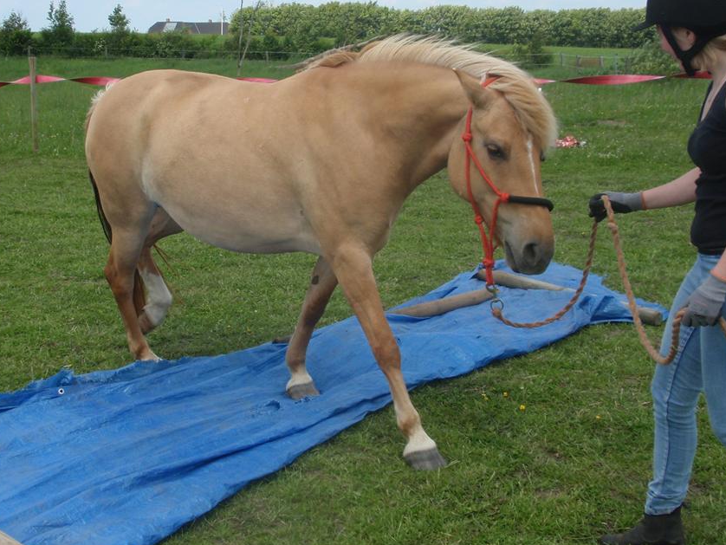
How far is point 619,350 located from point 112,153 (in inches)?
135

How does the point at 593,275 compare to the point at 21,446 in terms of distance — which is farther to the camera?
the point at 593,275

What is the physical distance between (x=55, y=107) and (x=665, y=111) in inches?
512

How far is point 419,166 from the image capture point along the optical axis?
380cm

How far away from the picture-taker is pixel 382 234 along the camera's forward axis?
394 centimetres

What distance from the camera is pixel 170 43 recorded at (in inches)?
1229

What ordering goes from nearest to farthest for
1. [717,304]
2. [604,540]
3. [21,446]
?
1. [717,304]
2. [604,540]
3. [21,446]

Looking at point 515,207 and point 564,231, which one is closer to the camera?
point 515,207

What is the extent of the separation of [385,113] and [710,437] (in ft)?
7.43

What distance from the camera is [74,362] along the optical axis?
193 inches

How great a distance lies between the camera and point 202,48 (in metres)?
30.2

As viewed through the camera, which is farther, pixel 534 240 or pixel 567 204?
pixel 567 204

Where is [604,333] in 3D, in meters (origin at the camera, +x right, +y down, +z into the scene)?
(1.61, 0.40, 5.32)

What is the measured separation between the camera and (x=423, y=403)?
4.37 metres

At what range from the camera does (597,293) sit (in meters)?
5.79

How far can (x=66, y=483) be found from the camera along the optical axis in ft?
11.2

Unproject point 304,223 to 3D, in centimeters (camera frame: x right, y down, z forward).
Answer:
(-31, -26, 407)

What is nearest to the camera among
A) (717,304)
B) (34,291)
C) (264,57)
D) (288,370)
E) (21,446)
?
(717,304)

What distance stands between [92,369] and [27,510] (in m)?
1.72

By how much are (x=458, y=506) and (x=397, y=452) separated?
55 centimetres

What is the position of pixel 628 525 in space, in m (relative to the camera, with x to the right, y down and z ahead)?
(1.08, 1.03, 3.25)

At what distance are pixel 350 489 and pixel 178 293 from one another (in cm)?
326

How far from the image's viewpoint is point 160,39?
31954 mm
